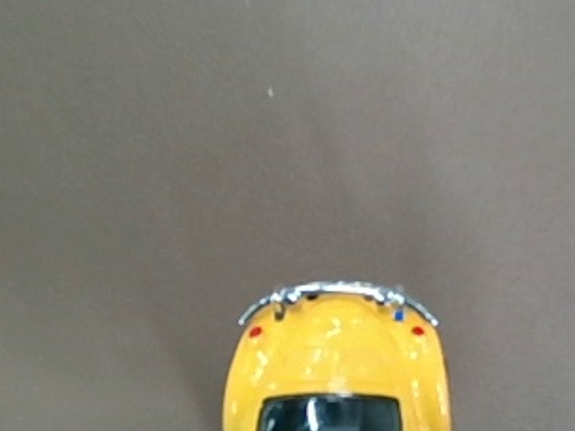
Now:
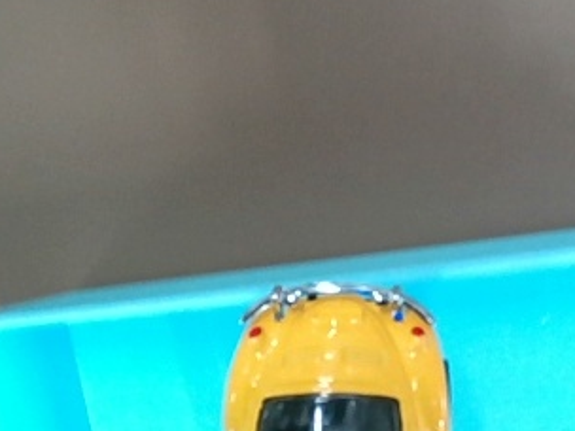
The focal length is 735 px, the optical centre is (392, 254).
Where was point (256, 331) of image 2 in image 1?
moved
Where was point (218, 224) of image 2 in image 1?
out of view
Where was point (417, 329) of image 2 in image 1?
moved
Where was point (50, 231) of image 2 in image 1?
out of view
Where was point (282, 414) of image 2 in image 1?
moved
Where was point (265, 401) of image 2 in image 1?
moved
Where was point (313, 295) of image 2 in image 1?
moved
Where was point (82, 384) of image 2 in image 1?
out of view
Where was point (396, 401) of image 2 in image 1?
moved
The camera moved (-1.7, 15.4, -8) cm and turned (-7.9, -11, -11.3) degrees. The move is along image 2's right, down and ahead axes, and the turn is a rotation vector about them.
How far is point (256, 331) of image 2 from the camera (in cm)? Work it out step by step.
In image 1: it moved, so can't triangulate
Depth ≈ 15.2 cm
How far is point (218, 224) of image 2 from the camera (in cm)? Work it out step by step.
In image 1: out of view, so can't triangulate
Depth ≈ 33.4 cm
